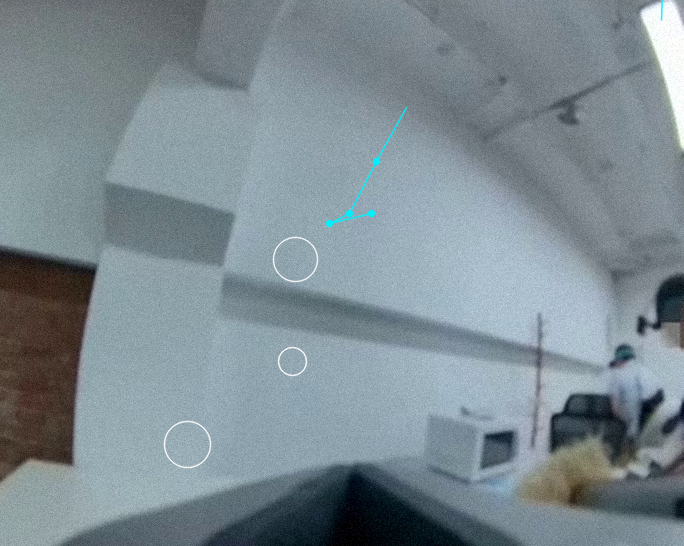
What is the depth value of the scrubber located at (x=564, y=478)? 0.100 m.
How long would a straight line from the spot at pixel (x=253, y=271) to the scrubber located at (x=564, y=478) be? 1.039 m.
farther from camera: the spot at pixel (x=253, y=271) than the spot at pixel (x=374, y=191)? No.
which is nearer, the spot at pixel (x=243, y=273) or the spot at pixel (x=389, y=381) The spot at pixel (x=243, y=273).
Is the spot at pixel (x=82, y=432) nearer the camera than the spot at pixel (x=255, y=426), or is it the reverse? The spot at pixel (x=82, y=432).
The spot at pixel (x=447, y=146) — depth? 1.871 m.
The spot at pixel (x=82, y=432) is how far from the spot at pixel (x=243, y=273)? 0.743 m.
